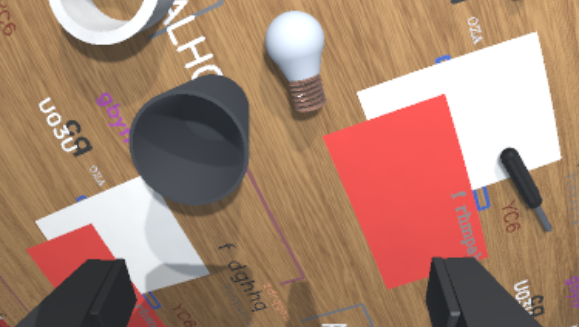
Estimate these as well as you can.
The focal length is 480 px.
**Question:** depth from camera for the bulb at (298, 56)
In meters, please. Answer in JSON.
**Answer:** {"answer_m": 0.339}

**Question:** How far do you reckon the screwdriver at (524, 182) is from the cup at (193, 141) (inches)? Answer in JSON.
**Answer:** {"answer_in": 11.6}

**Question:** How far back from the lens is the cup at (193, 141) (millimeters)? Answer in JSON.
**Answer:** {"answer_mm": 407}

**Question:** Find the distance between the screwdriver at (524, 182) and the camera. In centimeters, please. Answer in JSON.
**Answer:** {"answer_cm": 39.7}

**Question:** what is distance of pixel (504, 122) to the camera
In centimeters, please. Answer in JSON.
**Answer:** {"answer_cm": 39.1}

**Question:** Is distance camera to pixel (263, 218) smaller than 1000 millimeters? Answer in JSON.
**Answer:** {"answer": true}

